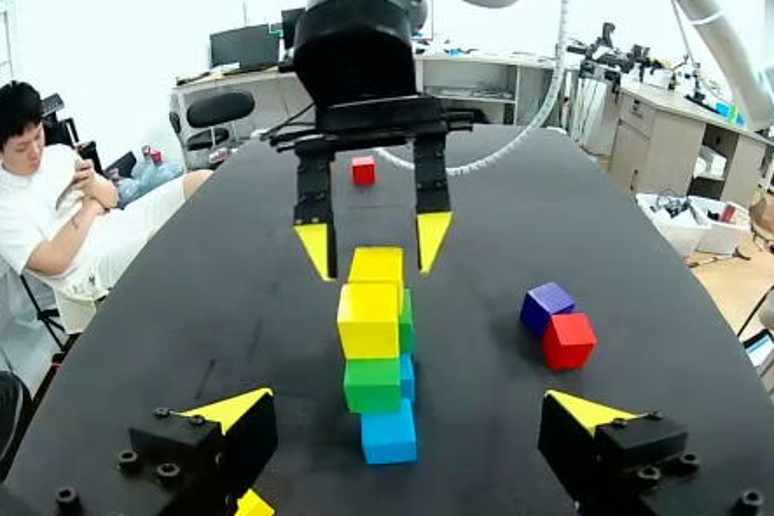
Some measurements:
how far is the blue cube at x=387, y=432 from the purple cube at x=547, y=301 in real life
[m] Close to 0.161 m.
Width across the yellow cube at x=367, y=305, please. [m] Something like 0.030 m.
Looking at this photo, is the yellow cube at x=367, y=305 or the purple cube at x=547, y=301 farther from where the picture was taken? The purple cube.
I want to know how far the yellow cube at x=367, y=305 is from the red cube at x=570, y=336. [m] My estimate is 0.152 m.
